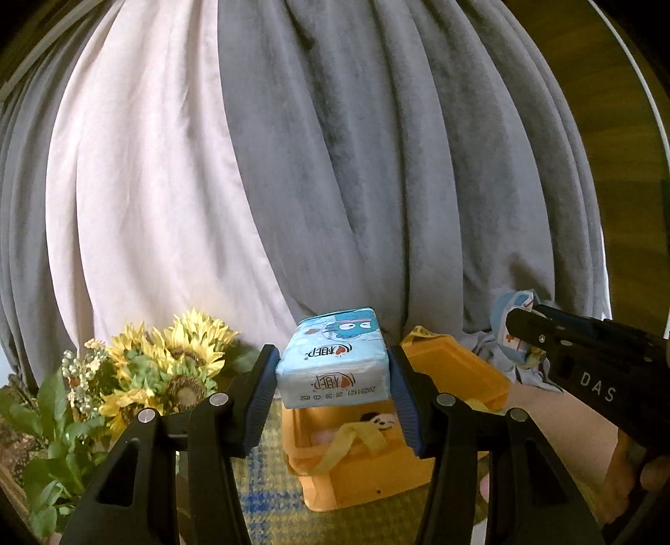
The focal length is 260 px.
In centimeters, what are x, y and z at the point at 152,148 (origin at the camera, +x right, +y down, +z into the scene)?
(-30.2, -23.0, 30.8)

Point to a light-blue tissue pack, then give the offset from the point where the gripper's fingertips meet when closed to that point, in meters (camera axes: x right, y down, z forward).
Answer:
(333, 363), offset (0.001, -0.002, -0.024)

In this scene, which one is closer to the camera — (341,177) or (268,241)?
(341,177)

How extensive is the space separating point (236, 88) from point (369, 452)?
21.88 inches

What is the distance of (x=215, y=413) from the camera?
0.068 m

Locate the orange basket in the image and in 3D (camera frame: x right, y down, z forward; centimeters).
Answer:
(360, 465), at (3.3, 20.7, 24.1)

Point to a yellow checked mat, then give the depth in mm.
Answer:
(268, 499), 265 mm

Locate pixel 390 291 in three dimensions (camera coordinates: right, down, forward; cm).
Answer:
(9.8, 1.1, 42.5)

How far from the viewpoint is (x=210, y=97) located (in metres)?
0.339

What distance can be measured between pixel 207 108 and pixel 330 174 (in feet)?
0.899

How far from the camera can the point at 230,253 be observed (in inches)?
15.68

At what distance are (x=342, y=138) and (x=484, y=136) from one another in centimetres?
25.2

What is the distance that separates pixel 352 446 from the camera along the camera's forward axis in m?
0.218

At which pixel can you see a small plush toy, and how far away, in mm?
[383,419], 334 mm

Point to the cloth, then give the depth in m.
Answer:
[501, 318], 0.155 m

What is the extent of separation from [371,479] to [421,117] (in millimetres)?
520

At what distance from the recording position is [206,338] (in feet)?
0.988

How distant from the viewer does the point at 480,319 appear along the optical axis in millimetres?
499

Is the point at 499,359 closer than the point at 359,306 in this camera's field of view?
No

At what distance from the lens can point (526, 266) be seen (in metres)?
0.373

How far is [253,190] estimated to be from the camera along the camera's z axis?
0.390 meters

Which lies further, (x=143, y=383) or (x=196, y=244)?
(x=196, y=244)
